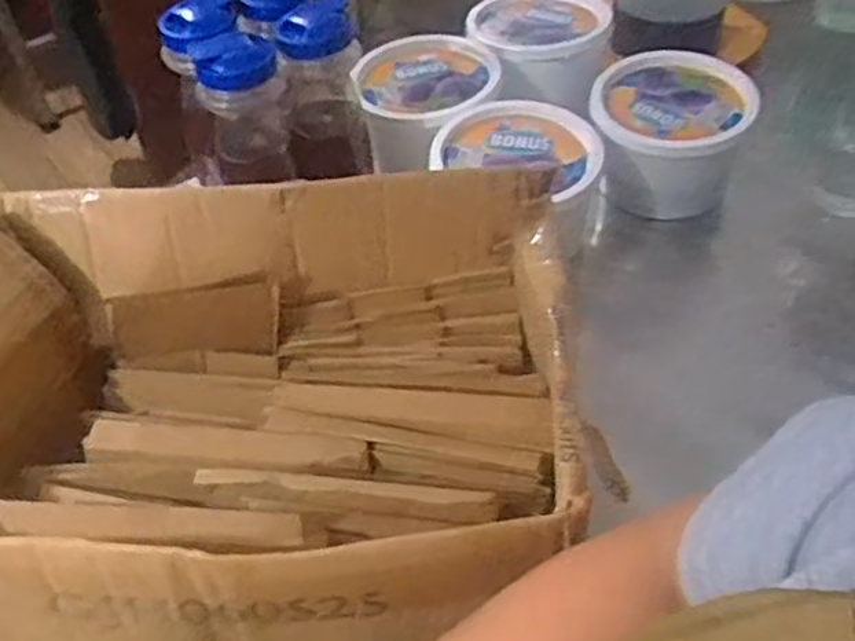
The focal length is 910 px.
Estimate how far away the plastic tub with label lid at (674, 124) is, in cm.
100.6
